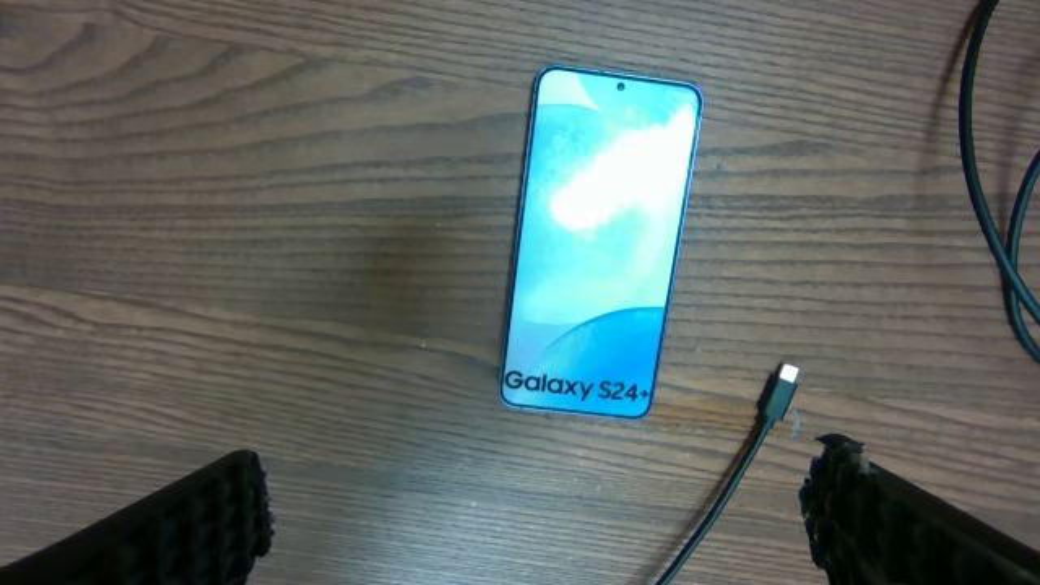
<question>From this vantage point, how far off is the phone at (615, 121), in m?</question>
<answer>Measured from the camera, the phone at (615, 121) is 0.234 metres away.</answer>
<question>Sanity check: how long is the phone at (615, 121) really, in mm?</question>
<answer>At full length, the phone at (615, 121) measures close to 157 millimetres.</answer>
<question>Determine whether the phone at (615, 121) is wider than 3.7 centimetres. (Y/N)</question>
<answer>Y.</answer>
